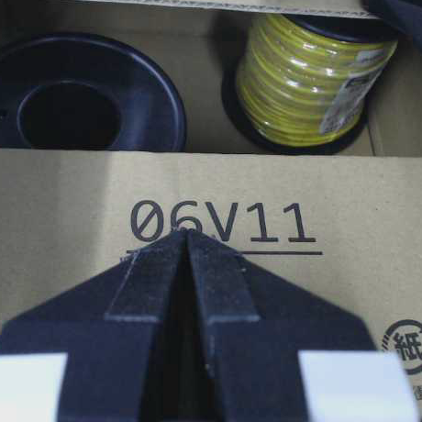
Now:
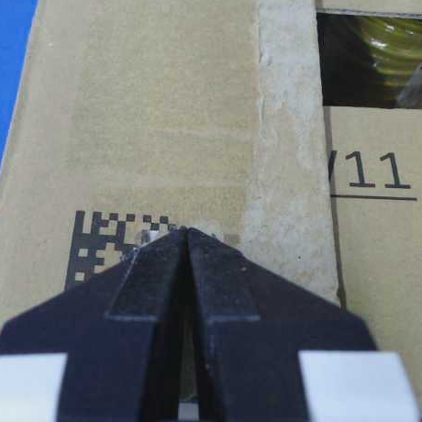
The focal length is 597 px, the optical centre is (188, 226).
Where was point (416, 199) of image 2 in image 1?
[321, 253]
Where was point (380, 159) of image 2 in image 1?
[283, 210]
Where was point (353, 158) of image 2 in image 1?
[255, 210]
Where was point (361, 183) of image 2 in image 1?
[263, 238]
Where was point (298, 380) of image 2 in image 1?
on the gripper
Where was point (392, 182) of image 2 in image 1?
[296, 235]
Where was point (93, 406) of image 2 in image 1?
on the gripper
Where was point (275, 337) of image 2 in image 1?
on the gripper
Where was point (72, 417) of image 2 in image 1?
on the gripper
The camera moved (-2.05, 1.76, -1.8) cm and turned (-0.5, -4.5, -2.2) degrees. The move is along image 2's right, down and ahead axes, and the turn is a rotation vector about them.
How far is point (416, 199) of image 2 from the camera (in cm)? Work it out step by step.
In image 1: (321, 253)
Lens distortion: small
With the camera's turn undone = (321, 253) rotated by (0.5, 4.5, 2.2) degrees = (370, 254)
Parallax in y = 254 − 199 = 55 px
Pixels from centre = 254 − 226 = 28 px
Depth = (focal length × move down − pixels from centre × move ahead) ÷ parallax = (597 × 1.76 − 28 × (-1.8)) ÷ 55 = (1050.72 − (-50.4)) ÷ 55 = 1101.12 ÷ 55 = 20.0 cm
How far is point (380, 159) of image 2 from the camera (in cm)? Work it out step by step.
In image 1: (283, 210)
Lens distortion: small
With the camera's turn undone = (283, 210) rotated by (0.5, 4.5, 2.2) degrees = (332, 209)
Parallax in y = 209 − 159 = 50 px
Pixels from centre = 209 − 226 = -17 px
Depth = (focal length × move down − pixels from centre × move ahead) ÷ parallax = (597 × 1.76 − (-17) × (-1.8)) ÷ 50 = (1050.72 − 30.6) ÷ 50 = 1020.12 ÷ 50 = 20.4 cm
